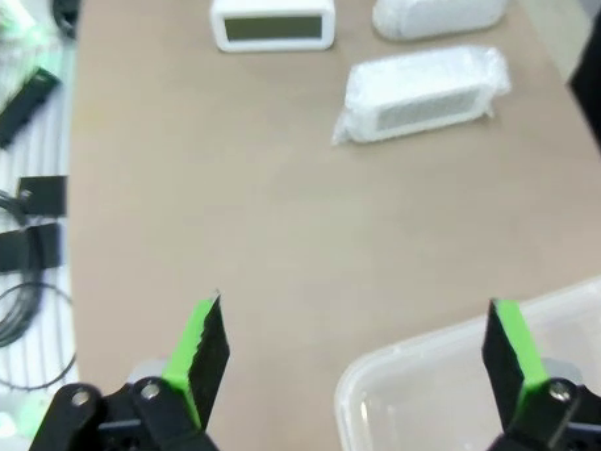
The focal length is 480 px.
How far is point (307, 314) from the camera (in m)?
0.417
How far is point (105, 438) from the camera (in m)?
0.085
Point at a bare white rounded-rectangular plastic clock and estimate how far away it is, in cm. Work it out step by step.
Location: (258, 12)
Opposite edges: (210, 15), (334, 13)
Size in pixels = √((334 - 210)² + (15 - 13)²) = 124 px
Actual size ≈ 13.3 cm
Depth = focal length × actual size / size in pixels = 480 × 13.3 / 124 = 51.5 cm
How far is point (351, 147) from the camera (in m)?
0.491
